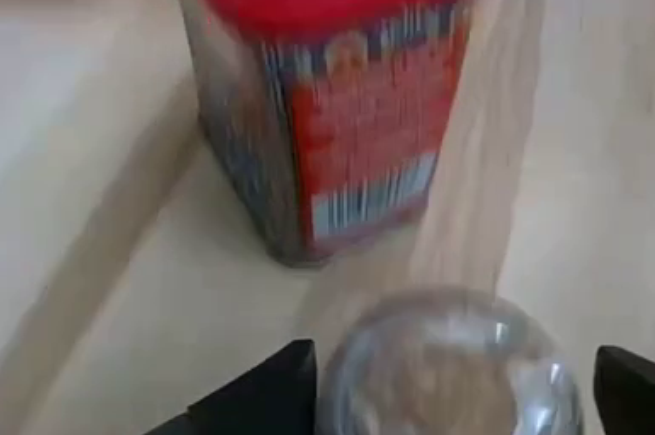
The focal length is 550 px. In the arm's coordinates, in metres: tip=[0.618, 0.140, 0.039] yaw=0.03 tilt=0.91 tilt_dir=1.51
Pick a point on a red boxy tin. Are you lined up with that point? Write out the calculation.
Red boxy tin: at (327, 39)
Spot straight below the gripper: (461, 364)
Error right in the image ≈ -0.028 m
Error up in the image ≈ 0.030 m
Image right, in the arm's axes = (cos(yaw), sin(yaw)) = (cos(0.03), sin(0.03)) = (1.000, 0.030)
Image up, in the arm's axes = (-sin(yaw), cos(yaw)) = (-0.030, 1.000)
Move = error right × image right + error up × image up = -0.028 × (1.000, 0.030) + 0.030 × (-0.030, 1.000) = (-0.029, 0.029) m
Target = tip + move = (0.618, 0.140) + (-0.029, 0.029) = (0.589, 0.169) m
Distance to move = √((-0.029)² + 0.029²) = 0.041 m
Lined up (within 0.02 m)? 0.041 ≥ 0.02, so no
